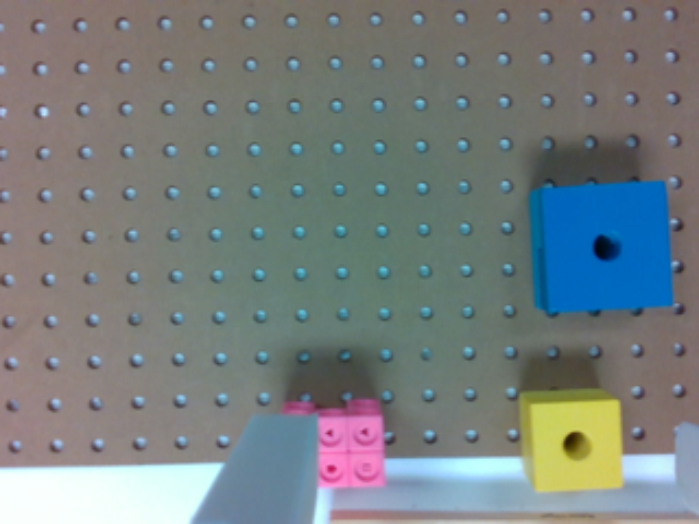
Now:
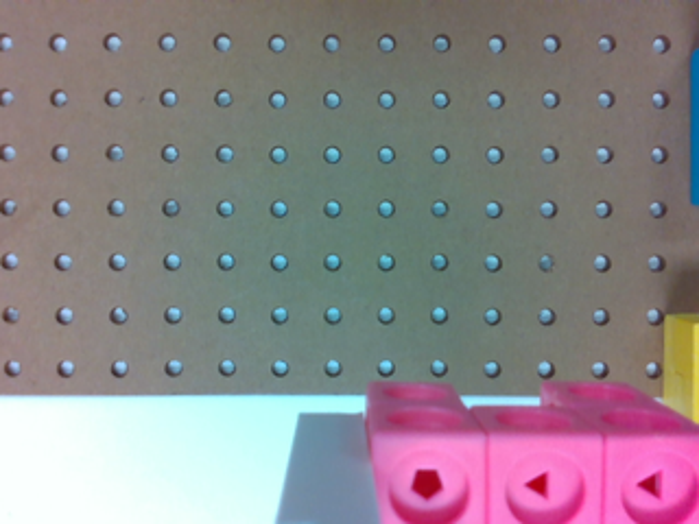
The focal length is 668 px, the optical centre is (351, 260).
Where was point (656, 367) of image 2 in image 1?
[516, 432]
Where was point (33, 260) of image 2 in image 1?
[30, 362]
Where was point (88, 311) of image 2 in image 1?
[72, 400]
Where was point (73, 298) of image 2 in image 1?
[60, 390]
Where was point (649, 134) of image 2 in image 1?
[500, 253]
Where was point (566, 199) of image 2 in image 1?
[439, 305]
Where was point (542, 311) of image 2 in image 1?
[425, 391]
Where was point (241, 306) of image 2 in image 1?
[191, 394]
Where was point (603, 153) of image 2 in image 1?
[467, 269]
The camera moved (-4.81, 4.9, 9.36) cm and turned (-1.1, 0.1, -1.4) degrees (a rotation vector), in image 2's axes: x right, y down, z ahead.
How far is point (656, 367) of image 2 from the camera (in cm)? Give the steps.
In image 1: (516, 432)
Lens distortion: small
Corrected for the turn = (516, 432) rotated by (1.1, -0.1, 1.4) degrees = (510, 422)
Parallax in x = 510 − 656 = -146 px
Pixels from centre = 510 − 351 = 159 px
Depth = (focal length × move right − pixels from centre × move ahead) ÷ parallax = (668 × (-4.81) − 159 × 9.36) ÷ (-146) = (-3213.08 − 1488.24) ÷ (-146) = -4701.32 ÷ (-146) = 32.2 cm
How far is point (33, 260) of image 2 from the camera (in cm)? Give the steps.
In image 1: (30, 362)
Lens distortion: small
Corrected for the turn = (30, 362) rotated by (1.1, -0.1, 1.4) degrees = (27, 341)
Parallax in y = 341 − 260 = 81 px
Pixels from centre = 341 − 260 = 81 px
Depth = (focal length × move down − pixels from centre × move ahead) ÷ parallax = (668 × 4.9 − 81 × 9.36) ÷ 81 = (3273.2 − 758.16) ÷ 81 = 2515.04 ÷ 81 = 31.0 cm
